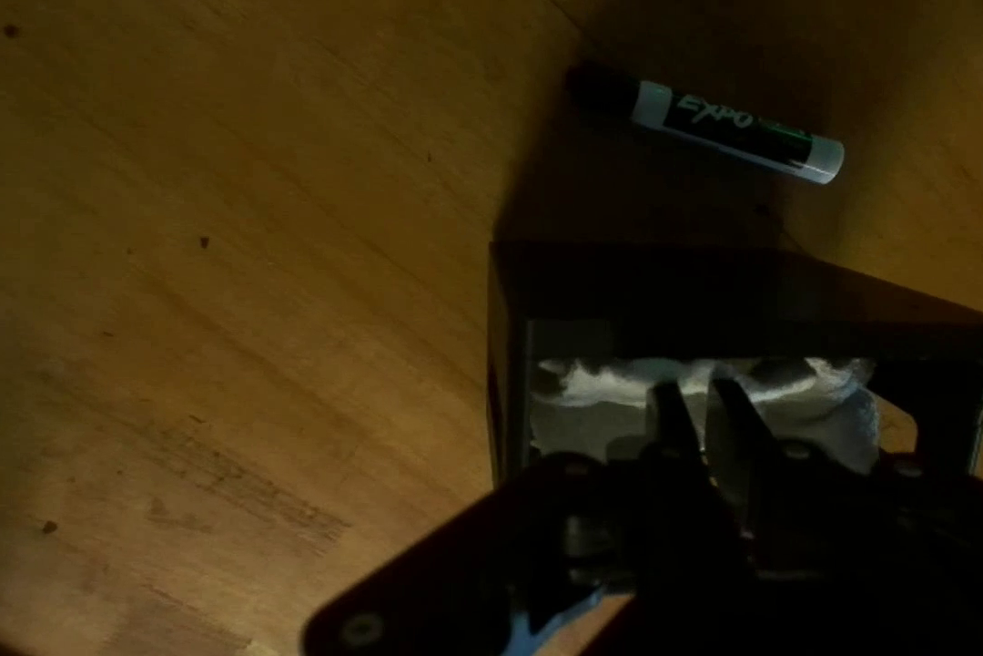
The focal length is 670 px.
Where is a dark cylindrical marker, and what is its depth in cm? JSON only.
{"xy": [797, 153], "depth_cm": 27.9}
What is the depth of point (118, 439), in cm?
28.2
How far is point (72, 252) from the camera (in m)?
0.260
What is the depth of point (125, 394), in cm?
27.8
